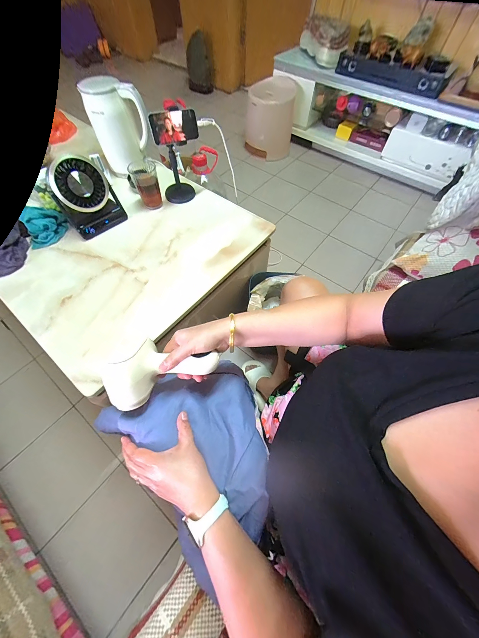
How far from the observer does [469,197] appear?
0.641 meters

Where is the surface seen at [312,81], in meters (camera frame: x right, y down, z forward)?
(0.469, -1.528, 1.521)

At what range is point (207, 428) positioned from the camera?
41.6 cm

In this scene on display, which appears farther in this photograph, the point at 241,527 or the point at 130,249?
the point at 130,249

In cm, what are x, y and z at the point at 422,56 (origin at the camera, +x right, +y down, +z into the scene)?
(93.9, -134.7, 121.4)

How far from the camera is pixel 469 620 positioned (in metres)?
0.130

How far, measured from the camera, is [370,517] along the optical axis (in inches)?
7.63

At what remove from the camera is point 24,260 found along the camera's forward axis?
726mm

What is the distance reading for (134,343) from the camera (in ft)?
2.054

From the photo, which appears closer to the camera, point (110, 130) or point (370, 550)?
point (370, 550)

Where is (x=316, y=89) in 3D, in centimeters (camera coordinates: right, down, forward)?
(50.5, -150.9, 155.7)

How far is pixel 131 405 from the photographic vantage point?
37.6cm

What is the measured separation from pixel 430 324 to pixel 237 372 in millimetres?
348

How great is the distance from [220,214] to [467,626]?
2.947 feet

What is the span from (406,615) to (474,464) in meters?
0.106

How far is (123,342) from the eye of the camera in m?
0.616

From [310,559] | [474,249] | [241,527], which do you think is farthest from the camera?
[474,249]

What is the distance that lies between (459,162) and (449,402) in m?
1.959

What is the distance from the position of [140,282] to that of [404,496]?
0.698m

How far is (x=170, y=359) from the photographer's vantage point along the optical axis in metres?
0.380

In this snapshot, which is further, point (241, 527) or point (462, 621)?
point (241, 527)

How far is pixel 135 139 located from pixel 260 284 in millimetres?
704

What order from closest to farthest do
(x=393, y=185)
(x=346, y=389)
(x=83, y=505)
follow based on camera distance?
1. (x=346, y=389)
2. (x=83, y=505)
3. (x=393, y=185)
